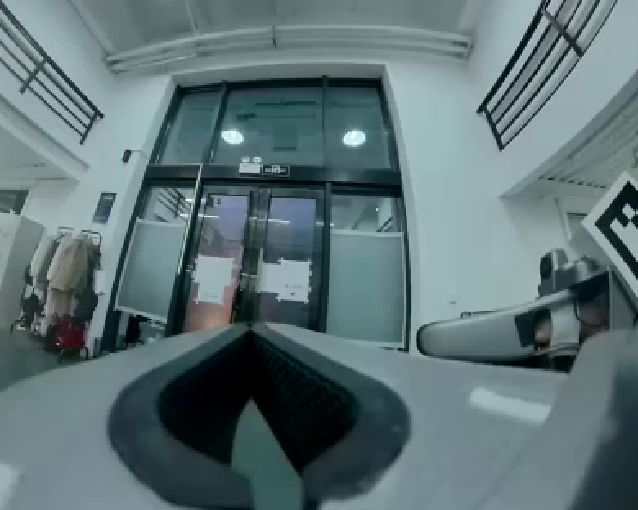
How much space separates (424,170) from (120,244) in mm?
3773

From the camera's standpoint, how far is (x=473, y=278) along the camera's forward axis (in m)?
2.544

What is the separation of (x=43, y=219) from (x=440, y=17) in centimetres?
730.5

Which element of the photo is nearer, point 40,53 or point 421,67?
point 40,53

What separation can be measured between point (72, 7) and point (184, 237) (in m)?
4.124

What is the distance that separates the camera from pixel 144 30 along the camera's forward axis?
2.543 metres

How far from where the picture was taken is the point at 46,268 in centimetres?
176.2

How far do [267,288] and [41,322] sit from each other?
103.39 inches

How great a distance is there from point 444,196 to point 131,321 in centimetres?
394.6

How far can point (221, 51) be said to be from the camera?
2.786m

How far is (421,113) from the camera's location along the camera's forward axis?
9.513ft

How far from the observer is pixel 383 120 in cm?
326.1

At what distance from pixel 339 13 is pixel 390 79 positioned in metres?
1.579

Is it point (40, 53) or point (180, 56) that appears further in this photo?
point (180, 56)

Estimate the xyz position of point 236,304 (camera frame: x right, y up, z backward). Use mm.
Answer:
(-863, -564, -2593)

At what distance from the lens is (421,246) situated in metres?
2.567

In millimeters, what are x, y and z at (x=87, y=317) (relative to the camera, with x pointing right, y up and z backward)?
(-2275, -796, -1853)

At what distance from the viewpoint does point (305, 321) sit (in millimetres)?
2625

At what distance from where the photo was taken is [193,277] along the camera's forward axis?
2.607m

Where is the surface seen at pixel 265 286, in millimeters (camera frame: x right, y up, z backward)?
(-557, -355, -2657)
